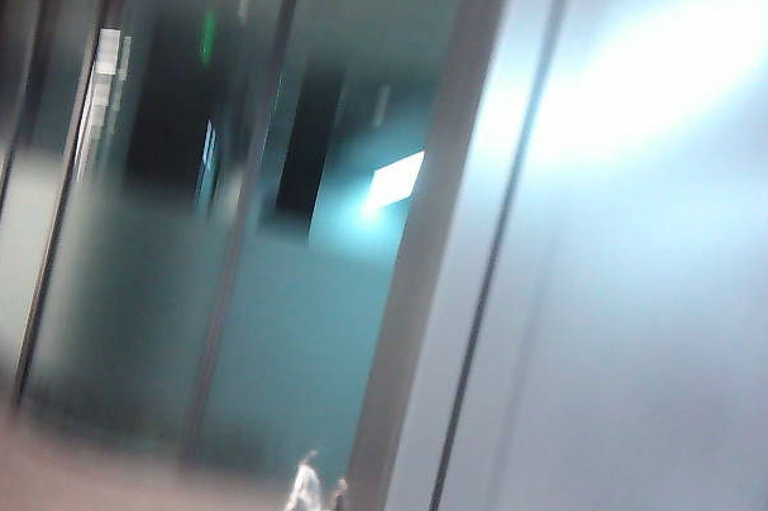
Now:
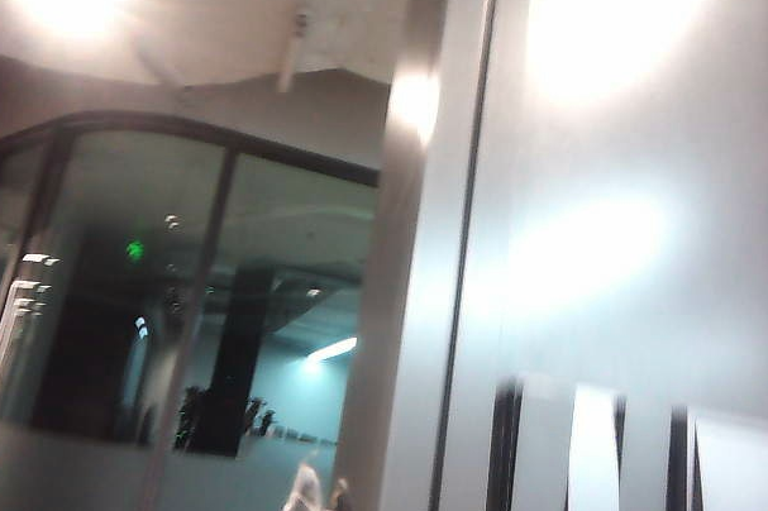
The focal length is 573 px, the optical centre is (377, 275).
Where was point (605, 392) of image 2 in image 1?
out of view
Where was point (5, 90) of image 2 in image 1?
out of view
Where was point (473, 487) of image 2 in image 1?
out of view
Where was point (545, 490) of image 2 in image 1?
out of view
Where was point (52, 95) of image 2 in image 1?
out of view
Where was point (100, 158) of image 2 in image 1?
out of view
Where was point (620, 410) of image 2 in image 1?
out of view
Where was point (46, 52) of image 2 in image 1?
out of view
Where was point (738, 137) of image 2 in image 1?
out of view
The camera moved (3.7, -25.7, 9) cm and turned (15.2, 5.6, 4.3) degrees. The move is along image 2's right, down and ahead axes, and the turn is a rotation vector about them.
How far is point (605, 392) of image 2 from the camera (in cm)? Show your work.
In image 1: out of view, so can't triangulate
Depth by eye ≈ 29.7 cm
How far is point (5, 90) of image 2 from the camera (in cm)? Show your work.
In image 1: out of view, so can't triangulate
Depth by eye ≈ 263.9 cm
